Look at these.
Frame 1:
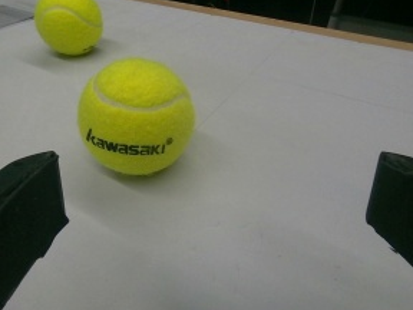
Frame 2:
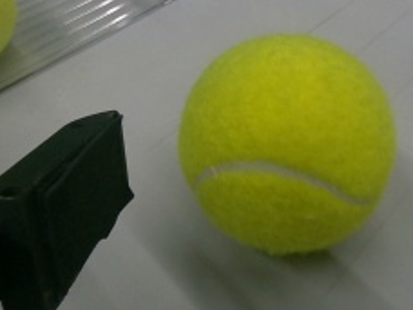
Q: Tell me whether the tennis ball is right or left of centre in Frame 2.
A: Right
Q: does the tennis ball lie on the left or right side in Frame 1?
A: Left
